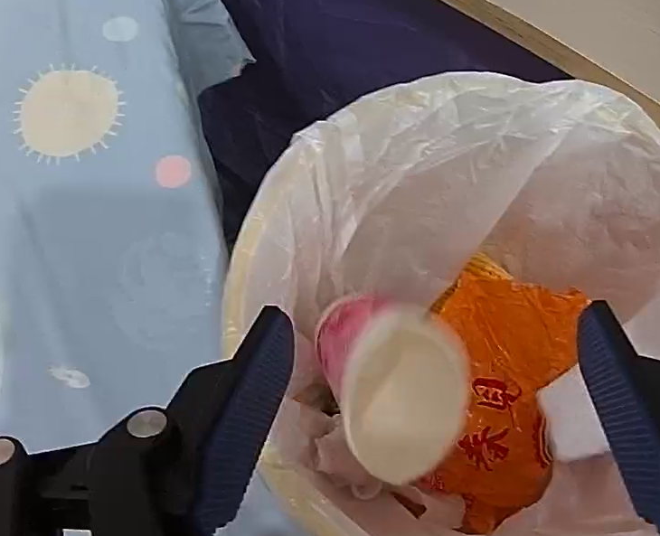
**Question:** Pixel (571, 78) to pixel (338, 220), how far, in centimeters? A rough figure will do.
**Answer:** 15 centimetres

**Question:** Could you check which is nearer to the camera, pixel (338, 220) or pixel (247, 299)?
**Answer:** pixel (247, 299)

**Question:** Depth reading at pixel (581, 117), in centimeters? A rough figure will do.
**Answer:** 25 centimetres

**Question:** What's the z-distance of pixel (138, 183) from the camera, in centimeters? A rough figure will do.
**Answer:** 26 centimetres

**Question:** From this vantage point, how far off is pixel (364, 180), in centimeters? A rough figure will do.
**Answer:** 26 centimetres

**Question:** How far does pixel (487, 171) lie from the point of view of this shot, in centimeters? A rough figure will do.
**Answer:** 28 centimetres

